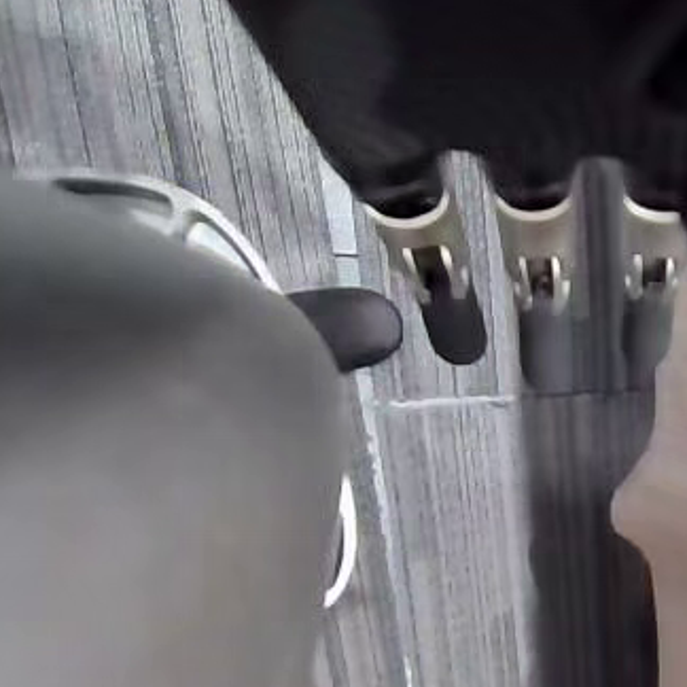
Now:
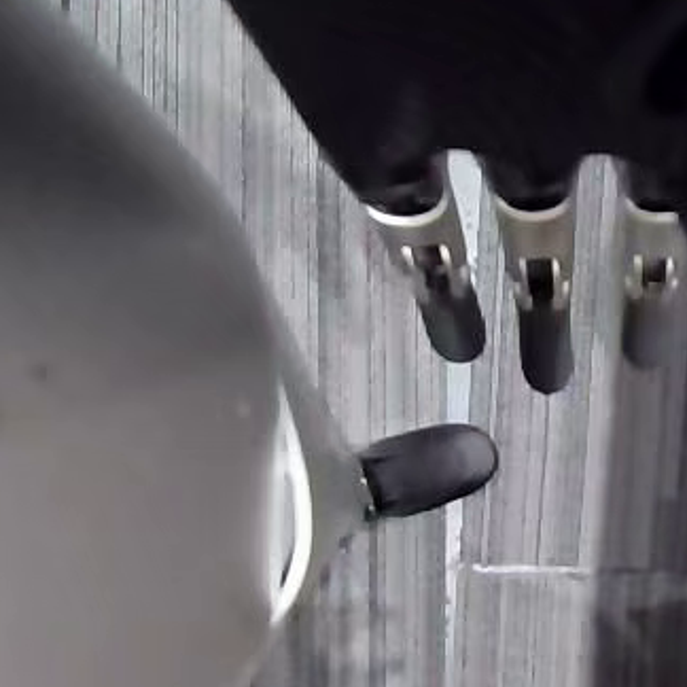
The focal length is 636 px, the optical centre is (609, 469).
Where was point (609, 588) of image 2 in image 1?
[533, 413]
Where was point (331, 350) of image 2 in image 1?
[187, 174]
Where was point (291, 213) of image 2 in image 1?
[108, 12]
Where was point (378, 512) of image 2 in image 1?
hidden
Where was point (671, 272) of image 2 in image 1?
on the gripper
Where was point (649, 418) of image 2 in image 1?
hidden
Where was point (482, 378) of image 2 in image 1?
hidden
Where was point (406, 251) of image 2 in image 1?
on the gripper
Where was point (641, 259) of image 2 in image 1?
on the gripper
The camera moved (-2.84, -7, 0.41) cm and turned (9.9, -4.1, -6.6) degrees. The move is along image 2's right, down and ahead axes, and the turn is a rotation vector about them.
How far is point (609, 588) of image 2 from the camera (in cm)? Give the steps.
In image 1: (533, 413)
Lens distortion: small
With the camera's turn undone = (533, 413) rotated by (-9.9, 4.1, 6.6) degrees = (579, 517)
Shift in y = 517 − 588 = -71 px
Pixels from centre = 517 − 469 = 48 px
Depth = (focal length × move down − pixels from centre × move ahead) ÷ shift = (636 × (-7) − 48 × 0.41) ÷ (-71) = (-4452 − 19.68) ÷ (-71) = -4471.68 ÷ (-71) = 63.0 cm
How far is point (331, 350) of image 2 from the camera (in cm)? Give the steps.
In image 1: (187, 174)
Lens distortion: small
With the camera's turn undone = (187, 174) rotated by (-9.9, 4.1, 6.6) degrees = (300, 269)
Shift in y = 269 − 350 = -81 px
Pixels from centre = 269 − 469 = -200 px
Depth = (focal length × move down − pixels from centre × move ahead) ÷ shift = (636 × (-7) − (-200) × 0.41) ÷ (-81) = (-4452 − (-82)) ÷ (-81) = -4370 ÷ (-81) = 54.0 cm
